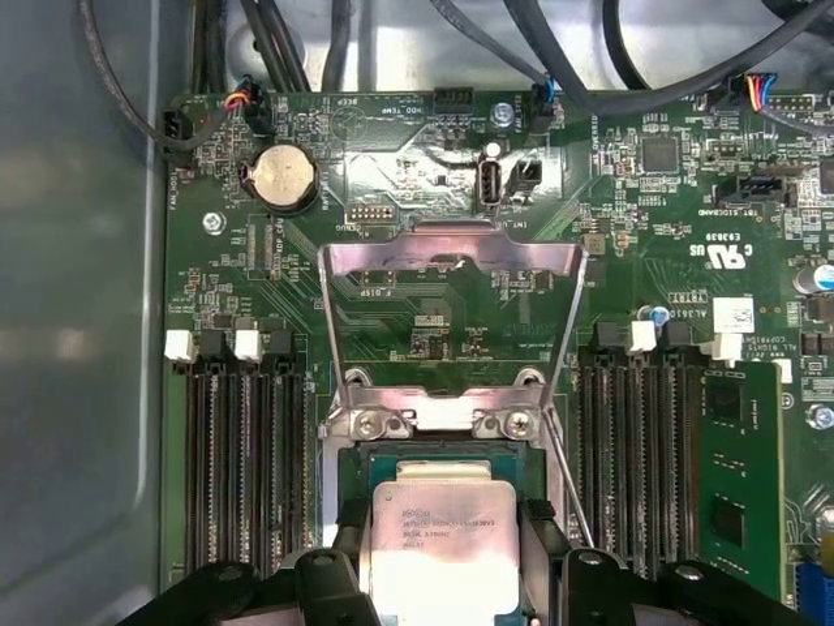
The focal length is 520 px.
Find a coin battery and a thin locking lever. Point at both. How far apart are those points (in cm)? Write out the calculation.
Coin battery: pixel (284, 176), depth ≈ 16.4 cm
Thin locking lever: pixel (570, 487), depth ≈ 16.1 cm
Gap across the image ≈ 13.3 cm
Depth gap = 16.4 - 16.1 = 0.3 cm
Distance = √(gap across the image² + depth gap²) = √(13.3² + 0.3²) = 13.3 cm
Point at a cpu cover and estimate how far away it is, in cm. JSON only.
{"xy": [450, 247], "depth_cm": 16.6}
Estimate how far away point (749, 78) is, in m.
0.15
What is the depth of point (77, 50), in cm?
12.9
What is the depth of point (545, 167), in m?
0.17
